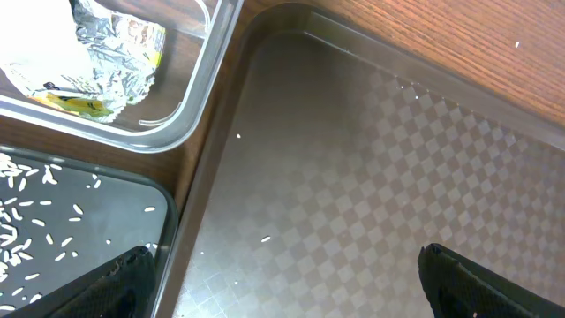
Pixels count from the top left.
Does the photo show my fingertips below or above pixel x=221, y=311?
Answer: In the photo, the fingertips are above pixel x=221, y=311.
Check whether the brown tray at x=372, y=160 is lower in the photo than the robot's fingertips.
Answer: No.
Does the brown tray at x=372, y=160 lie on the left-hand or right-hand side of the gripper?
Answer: For alignment with the brown tray at x=372, y=160, the direction of travel is right.
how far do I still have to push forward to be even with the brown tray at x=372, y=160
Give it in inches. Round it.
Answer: The approach depth from the fingertips to the brown tray at x=372, y=160 is about 6in.
